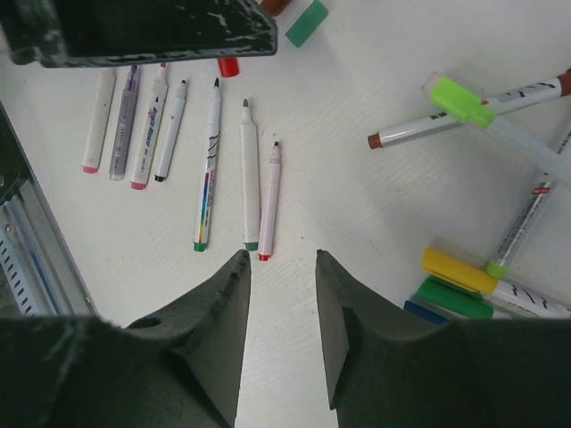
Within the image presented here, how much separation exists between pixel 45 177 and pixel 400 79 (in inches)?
14.30

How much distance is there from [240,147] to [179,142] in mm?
64

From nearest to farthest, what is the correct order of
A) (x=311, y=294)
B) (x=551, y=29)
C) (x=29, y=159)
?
1. (x=551, y=29)
2. (x=311, y=294)
3. (x=29, y=159)

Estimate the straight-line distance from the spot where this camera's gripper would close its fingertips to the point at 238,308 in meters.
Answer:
0.045

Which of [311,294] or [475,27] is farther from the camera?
[311,294]

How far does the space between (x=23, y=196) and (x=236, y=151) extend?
0.948 feet

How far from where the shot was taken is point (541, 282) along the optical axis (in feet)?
0.621

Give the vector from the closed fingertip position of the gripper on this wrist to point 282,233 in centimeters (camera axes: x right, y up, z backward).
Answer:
(-0.2, 0.6, -10.4)

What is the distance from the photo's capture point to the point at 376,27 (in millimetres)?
219

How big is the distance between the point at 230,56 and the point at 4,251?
0.431 m

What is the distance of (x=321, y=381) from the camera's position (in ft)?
0.810

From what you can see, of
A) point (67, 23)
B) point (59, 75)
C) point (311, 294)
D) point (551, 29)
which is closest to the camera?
point (67, 23)

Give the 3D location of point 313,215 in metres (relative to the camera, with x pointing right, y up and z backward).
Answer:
(0.019, 0.001, -0.243)

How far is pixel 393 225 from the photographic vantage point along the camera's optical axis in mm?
221

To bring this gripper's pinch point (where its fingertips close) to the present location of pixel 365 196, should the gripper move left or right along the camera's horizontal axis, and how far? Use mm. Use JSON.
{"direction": "right", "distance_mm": 53}

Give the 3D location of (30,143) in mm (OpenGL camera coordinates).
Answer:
(-279, 80, -375)

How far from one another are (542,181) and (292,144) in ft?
0.490

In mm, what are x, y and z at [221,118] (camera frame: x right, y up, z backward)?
(-51, 77, -270)

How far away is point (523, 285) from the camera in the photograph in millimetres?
193

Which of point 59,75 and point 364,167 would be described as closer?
point 364,167

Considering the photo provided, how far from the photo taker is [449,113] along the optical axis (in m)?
0.190

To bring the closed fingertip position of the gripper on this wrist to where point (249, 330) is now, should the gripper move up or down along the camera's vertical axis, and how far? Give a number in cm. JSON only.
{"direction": "down", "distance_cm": 7.1}

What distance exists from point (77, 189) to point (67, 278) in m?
0.098

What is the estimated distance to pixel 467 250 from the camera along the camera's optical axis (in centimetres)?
20.3

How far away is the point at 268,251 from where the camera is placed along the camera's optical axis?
0.829 ft

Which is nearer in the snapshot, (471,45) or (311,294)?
(471,45)

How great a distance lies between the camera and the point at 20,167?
38.0 centimetres
